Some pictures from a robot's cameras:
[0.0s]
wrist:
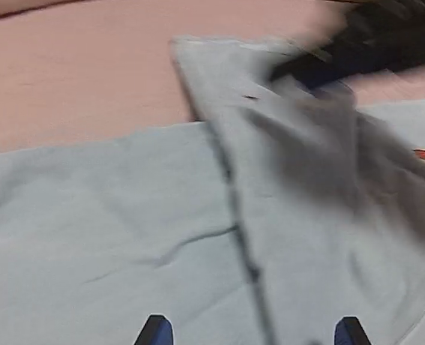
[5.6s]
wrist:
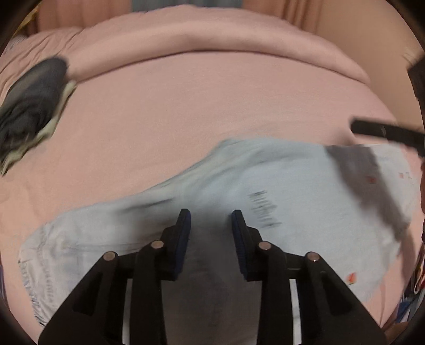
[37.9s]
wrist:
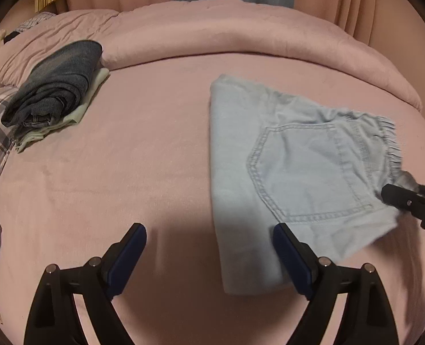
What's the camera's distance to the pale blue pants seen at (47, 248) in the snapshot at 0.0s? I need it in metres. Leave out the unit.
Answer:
0.150
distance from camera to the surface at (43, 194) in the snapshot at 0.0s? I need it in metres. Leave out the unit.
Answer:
0.175
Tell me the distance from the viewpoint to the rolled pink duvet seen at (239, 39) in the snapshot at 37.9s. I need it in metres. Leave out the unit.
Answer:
0.292
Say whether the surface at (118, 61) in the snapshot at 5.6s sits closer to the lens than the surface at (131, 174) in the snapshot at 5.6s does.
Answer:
no
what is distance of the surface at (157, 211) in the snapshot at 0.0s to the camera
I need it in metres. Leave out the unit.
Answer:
0.181
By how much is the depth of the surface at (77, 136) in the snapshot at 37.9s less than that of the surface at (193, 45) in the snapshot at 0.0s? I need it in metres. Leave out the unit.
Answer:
0.146
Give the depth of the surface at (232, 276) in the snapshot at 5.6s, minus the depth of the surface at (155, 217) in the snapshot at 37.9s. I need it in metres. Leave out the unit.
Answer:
-0.040
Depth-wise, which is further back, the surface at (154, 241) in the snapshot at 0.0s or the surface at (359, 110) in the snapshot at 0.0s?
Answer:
surface at (359, 110) in the snapshot at 0.0s
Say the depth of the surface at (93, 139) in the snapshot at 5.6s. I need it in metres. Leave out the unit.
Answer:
0.166
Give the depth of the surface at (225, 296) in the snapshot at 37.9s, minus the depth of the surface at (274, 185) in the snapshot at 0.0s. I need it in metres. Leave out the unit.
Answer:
-0.107
